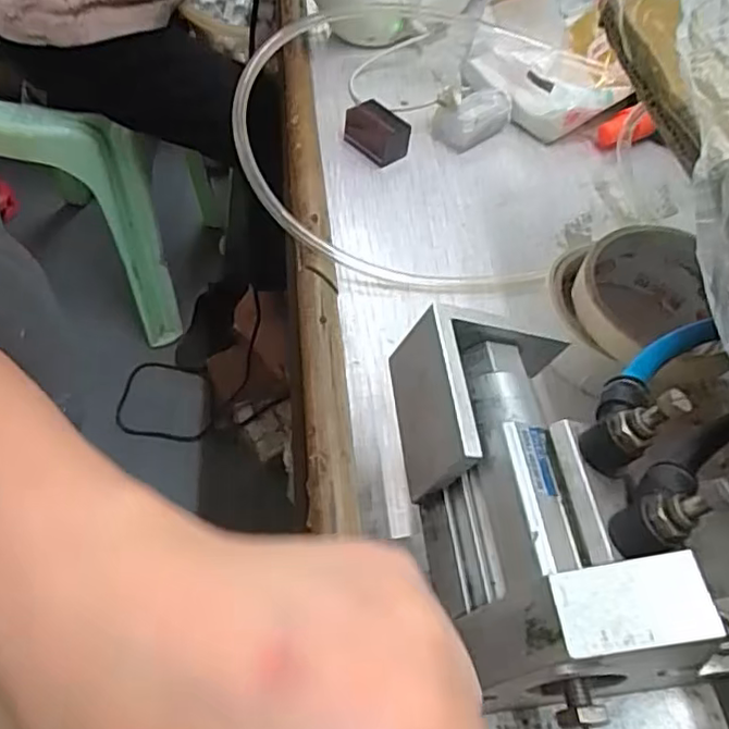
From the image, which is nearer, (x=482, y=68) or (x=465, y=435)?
(x=465, y=435)

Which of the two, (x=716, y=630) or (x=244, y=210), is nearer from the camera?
(x=716, y=630)

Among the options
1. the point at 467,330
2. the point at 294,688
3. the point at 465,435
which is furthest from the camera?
the point at 467,330

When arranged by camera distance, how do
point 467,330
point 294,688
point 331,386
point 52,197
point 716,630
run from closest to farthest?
point 294,688 → point 716,630 → point 467,330 → point 331,386 → point 52,197

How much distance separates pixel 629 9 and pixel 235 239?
47.41 inches

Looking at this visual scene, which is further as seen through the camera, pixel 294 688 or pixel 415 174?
pixel 415 174

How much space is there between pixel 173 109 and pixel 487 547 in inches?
29.53

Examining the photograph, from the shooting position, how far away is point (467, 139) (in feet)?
1.418

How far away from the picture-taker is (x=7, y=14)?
754 mm

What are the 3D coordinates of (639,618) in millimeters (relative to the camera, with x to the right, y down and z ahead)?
(65, 60, 167)

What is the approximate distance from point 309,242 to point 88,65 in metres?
0.587

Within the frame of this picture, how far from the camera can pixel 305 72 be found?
0.467 metres

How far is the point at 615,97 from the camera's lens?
44.1cm

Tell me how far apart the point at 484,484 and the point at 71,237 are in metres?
1.433

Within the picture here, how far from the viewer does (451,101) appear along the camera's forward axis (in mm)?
428

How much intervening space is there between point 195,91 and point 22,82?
0.911ft

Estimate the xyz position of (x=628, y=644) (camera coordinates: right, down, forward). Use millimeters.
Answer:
(62, 66, 165)

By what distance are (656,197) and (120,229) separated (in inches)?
33.14

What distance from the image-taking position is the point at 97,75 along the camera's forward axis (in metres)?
0.783

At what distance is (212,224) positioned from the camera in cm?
140.6

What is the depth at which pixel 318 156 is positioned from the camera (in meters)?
0.415

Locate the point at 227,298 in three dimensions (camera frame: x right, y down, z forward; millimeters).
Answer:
(-242, -118, 1168)

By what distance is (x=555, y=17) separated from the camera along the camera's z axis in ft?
1.632
